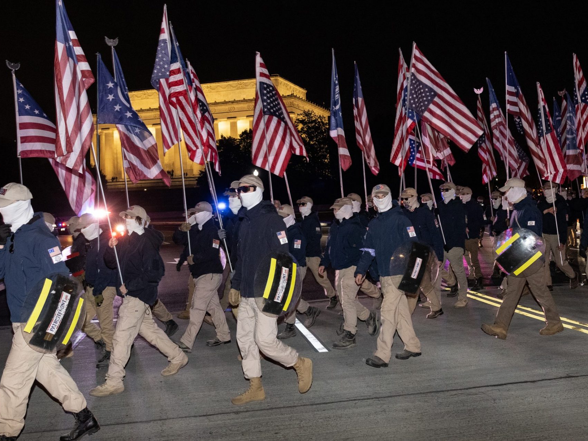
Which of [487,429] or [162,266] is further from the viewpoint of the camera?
[162,266]

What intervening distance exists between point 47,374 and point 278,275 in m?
2.03

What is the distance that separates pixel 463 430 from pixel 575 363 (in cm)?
223

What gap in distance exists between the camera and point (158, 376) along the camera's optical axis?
19.5 feet

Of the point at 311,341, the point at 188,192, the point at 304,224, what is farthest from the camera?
the point at 188,192

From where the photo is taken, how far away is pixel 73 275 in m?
7.56

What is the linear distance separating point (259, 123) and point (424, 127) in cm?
441

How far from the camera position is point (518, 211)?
24.2 ft

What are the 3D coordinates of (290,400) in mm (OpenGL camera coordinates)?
(-31, -1619, -5078)

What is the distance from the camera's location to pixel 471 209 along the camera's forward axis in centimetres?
1177

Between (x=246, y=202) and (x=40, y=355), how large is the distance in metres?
2.17

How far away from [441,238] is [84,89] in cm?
585

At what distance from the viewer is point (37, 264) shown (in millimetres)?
4328

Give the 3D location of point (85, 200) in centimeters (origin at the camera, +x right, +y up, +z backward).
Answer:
(-296, 29, -796)

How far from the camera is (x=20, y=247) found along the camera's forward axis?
433cm

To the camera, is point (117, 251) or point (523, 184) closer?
point (117, 251)

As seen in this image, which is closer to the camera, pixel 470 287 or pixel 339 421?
pixel 339 421

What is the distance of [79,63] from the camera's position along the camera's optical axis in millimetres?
7043

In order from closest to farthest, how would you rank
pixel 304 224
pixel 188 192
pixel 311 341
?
pixel 311 341 → pixel 304 224 → pixel 188 192

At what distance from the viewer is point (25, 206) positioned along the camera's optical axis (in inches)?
177

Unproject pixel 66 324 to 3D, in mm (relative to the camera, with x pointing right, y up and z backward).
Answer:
(-1760, -802, -4343)

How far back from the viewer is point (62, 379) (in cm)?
445

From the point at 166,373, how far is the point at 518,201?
491 cm
